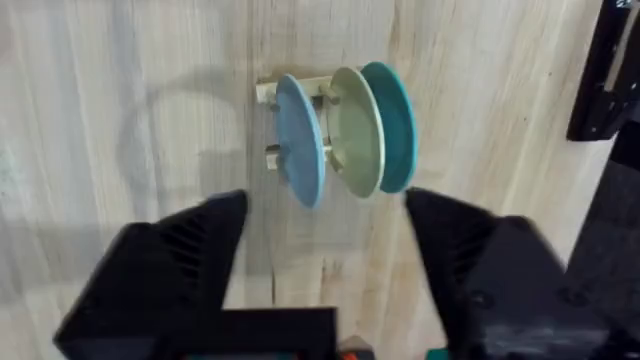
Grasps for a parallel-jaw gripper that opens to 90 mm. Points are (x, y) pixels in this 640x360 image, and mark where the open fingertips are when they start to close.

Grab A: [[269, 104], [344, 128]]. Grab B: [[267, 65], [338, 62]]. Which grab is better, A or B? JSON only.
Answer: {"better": "A", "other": "misses"}

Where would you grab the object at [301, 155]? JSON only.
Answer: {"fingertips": [[271, 119], [344, 125]]}

